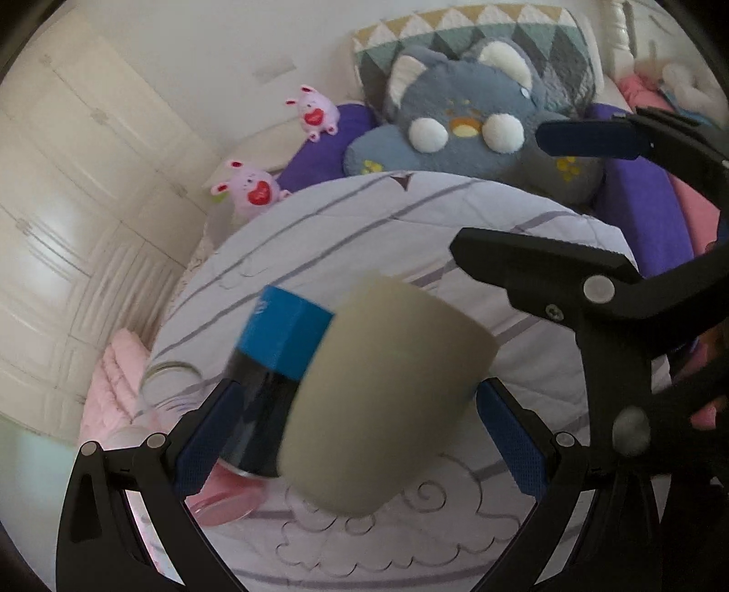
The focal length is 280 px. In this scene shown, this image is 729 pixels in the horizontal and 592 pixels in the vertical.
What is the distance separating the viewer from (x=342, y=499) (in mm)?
94

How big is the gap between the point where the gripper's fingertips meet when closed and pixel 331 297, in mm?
93

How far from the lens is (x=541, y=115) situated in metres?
0.413

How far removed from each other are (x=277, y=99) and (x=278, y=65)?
0.217 metres

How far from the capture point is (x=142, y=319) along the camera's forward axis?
1448 millimetres

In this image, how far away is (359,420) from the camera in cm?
9.7

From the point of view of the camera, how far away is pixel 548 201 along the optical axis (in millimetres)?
172

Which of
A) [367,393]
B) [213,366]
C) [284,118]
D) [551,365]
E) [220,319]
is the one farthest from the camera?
[284,118]

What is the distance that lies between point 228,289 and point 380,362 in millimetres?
240

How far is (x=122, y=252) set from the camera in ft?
4.166

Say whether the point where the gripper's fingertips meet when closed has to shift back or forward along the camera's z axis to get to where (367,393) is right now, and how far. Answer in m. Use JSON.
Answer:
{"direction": "back", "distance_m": 0.032}

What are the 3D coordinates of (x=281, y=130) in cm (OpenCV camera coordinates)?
(-38.9, -85.3, 118.7)

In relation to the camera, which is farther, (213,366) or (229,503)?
(213,366)

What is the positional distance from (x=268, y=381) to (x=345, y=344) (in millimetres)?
57

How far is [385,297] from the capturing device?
0.343ft

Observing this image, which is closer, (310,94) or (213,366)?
(213,366)

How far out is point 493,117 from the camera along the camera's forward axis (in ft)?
1.465

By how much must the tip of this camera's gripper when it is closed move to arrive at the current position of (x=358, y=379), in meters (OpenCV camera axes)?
(0.000, -0.005, -0.030)

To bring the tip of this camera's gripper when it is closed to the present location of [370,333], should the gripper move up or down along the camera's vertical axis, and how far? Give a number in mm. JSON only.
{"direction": "up", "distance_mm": 22}

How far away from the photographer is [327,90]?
954mm

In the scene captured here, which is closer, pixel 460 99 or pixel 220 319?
pixel 220 319

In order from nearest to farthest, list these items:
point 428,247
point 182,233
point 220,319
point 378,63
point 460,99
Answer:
point 428,247, point 220,319, point 460,99, point 378,63, point 182,233

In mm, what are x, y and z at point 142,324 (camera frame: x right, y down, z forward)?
(-1426, 162, 1444)

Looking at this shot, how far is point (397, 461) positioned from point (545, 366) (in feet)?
0.309

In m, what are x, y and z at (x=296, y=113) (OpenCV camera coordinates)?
(-0.308, -0.920, 1.139)

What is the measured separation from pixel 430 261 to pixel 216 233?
115.8cm

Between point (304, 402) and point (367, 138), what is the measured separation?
0.687 m
